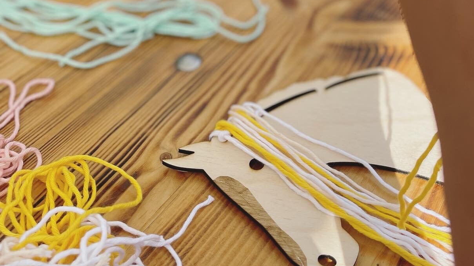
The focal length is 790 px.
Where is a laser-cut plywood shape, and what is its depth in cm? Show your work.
Pixel: (338, 123)
Endpoints: (247, 213), (419, 91)
Size in pixels = √((419 - 247)² + (213 - 91)²) = 211 px
Actual size ≈ 14.7 cm
Distance from the camera = focal length · actual size / size in pixels = 790 · 14.7 / 211 = 55.0 cm
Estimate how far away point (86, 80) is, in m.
0.599
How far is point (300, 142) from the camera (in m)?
0.552
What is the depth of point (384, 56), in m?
0.632
